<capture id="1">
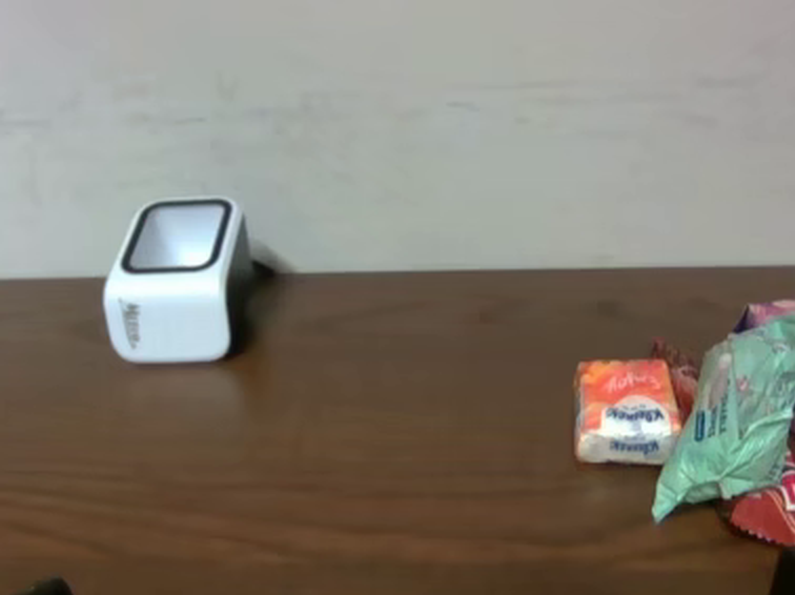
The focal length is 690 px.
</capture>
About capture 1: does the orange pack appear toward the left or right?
Right.
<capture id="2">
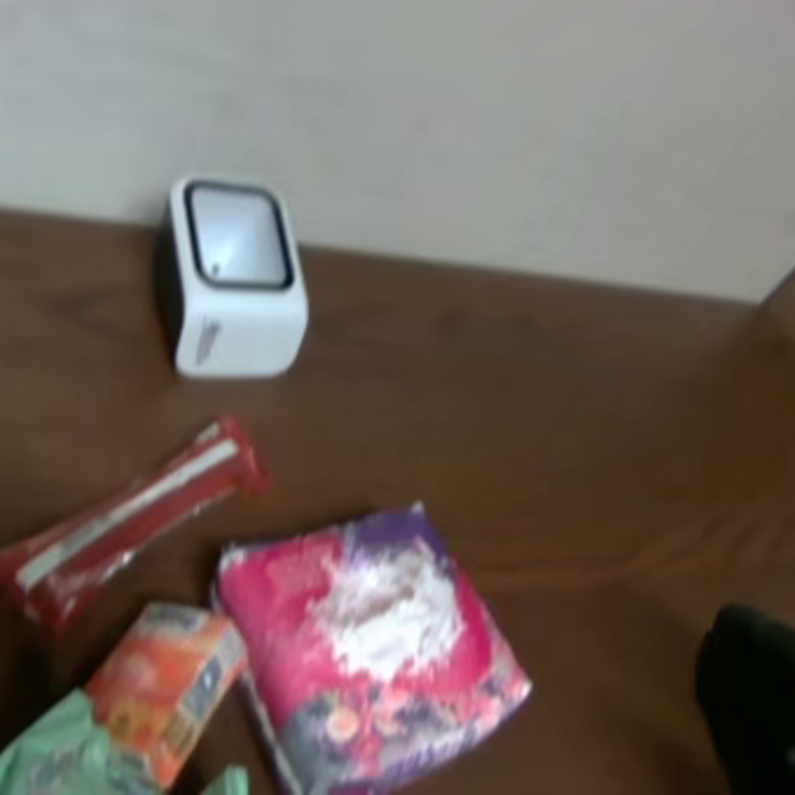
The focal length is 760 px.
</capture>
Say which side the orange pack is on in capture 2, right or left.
Left.
